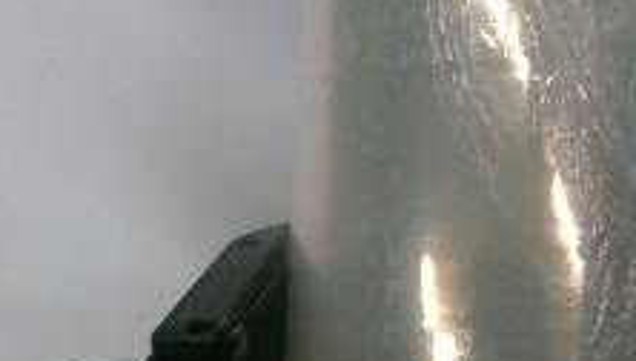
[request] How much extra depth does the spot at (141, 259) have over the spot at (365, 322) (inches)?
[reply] 3.1
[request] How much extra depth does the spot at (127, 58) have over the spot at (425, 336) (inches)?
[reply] 3.6
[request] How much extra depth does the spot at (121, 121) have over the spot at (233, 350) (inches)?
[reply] 3.4
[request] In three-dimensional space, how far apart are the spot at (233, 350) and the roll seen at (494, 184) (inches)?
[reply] 1.4
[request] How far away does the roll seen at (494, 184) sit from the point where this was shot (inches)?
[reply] 2.7
